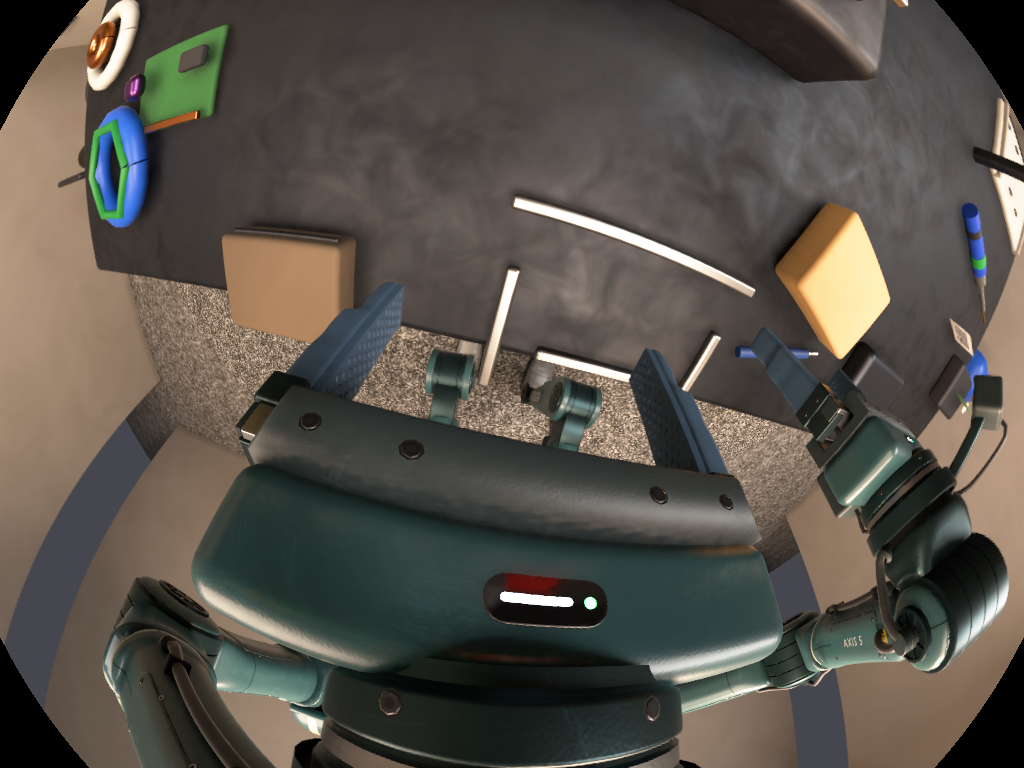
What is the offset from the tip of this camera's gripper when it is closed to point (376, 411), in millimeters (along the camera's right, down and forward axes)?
(-32, 28, -87)

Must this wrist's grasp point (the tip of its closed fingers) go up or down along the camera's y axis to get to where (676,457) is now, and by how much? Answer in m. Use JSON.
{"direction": "down", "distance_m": 0.048}

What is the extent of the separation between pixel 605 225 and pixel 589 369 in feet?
0.566

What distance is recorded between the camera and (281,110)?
0.232 metres

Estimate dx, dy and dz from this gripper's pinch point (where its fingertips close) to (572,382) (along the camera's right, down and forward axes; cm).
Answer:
(12.9, 1.9, 60.7)

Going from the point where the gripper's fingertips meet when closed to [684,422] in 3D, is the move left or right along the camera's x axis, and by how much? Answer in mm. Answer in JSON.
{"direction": "right", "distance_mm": 56}

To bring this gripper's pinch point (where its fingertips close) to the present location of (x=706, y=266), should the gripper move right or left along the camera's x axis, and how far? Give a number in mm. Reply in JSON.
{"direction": "right", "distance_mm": 205}

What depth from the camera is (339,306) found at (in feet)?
1.129

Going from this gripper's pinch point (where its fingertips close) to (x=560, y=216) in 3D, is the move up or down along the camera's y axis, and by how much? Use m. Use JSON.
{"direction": "up", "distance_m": 0.138}

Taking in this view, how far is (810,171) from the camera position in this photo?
0.237 m

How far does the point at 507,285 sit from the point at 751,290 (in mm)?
287

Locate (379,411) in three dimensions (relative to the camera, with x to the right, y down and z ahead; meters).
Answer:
(-0.026, 0.005, 0.064)

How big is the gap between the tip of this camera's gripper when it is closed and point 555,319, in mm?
246

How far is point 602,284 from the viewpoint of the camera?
14.08 inches

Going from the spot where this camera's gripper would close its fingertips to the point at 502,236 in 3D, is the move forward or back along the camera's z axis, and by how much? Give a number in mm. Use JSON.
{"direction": "forward", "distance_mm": 181}

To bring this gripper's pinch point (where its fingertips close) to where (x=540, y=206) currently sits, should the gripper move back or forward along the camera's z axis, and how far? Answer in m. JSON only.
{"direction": "forward", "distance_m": 0.146}

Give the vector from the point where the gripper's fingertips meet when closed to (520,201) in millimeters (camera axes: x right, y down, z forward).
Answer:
(2, -150, 144)

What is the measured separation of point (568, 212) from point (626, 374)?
20.8cm

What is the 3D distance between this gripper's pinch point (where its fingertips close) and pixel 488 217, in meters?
0.225

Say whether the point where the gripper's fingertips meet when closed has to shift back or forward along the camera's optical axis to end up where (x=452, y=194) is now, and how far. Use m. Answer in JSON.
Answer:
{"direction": "forward", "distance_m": 0.155}
